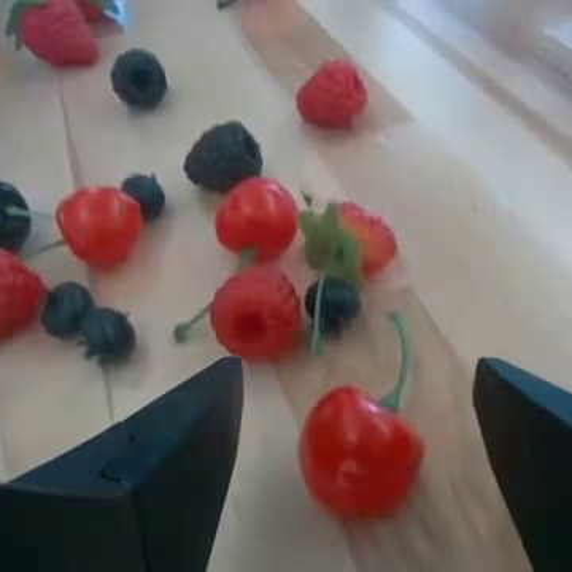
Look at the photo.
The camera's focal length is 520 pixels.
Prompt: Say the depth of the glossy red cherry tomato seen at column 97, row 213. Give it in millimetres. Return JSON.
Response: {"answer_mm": 155}

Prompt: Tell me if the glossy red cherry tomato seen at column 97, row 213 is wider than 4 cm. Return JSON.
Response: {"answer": false}

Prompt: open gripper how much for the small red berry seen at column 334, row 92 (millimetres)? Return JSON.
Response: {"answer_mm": 26}

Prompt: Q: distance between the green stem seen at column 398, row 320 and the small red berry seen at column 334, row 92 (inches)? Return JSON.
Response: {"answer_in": 3.8}

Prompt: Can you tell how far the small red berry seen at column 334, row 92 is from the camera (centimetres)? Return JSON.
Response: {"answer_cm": 19.3}

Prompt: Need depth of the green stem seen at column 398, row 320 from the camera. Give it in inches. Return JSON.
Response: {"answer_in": 5.6}

